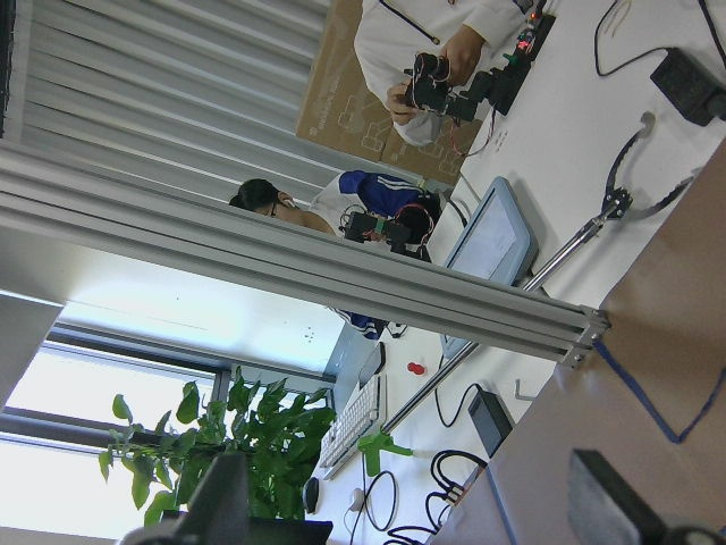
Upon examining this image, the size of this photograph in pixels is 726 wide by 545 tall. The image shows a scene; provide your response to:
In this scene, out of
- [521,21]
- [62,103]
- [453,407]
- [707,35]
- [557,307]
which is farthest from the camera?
[62,103]

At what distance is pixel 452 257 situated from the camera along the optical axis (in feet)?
3.456

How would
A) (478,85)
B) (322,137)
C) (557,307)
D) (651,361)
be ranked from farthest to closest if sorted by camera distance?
1. (322,137)
2. (478,85)
3. (557,307)
4. (651,361)

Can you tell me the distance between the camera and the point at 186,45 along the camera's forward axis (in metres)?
3.020

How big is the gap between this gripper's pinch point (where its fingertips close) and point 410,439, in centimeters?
97.7

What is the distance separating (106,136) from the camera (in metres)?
3.221

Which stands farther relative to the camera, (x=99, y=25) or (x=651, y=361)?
(x=99, y=25)

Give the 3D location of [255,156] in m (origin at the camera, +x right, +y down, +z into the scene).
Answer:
(-0.700, -0.744, 3.375)

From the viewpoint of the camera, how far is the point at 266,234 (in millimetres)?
450

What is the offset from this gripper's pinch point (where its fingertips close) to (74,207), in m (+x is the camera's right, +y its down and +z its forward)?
(-0.243, -0.109, 0.258)

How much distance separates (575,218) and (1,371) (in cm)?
342.3

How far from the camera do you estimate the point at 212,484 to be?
0.415 ft

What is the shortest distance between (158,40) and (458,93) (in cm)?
253.2

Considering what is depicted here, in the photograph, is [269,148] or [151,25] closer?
[151,25]

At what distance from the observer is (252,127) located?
3.281 metres

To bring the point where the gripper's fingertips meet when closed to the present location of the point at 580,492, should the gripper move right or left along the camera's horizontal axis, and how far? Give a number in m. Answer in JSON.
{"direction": "right", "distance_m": 0.044}

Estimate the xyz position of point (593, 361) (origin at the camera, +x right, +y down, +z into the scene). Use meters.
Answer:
(0.241, 0.094, 0.557)

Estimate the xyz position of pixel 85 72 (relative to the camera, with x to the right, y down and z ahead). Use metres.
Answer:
(-1.608, -1.152, 3.023)

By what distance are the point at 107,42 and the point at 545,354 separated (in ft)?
10.496

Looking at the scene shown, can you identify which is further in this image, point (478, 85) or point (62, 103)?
point (62, 103)

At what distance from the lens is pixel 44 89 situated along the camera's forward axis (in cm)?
305.0

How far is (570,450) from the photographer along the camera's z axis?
560mm

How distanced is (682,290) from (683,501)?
0.180 m

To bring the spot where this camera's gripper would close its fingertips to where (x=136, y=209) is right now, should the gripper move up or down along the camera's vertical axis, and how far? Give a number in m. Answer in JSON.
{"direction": "up", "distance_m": 0.109}

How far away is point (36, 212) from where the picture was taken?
41.7cm

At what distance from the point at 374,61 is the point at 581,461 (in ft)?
4.740

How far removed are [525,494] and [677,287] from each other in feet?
0.955
